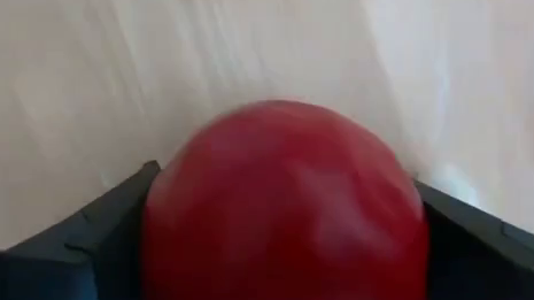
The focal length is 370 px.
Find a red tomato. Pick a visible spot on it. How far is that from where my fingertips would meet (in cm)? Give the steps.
Where the fingertips would meet: pixel (286, 182), depth ≈ 10.9 cm
Red tomato: pixel (285, 244), depth ≈ 6.3 cm
Ahead = object depth − fingertip depth = 6.3 − 10.9 = -4.6 cm
Right of the fingertips ≈ -0.5 cm
Down from the fingertips ≈ 0.3 cm
Straight-line distance = √(ahead² + right² + down²) = √((-4.6)² + (-0.5)² + 0.3²) = 4.6 cm
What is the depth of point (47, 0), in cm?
14.8
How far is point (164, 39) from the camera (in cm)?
14.9
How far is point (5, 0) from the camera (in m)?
0.15
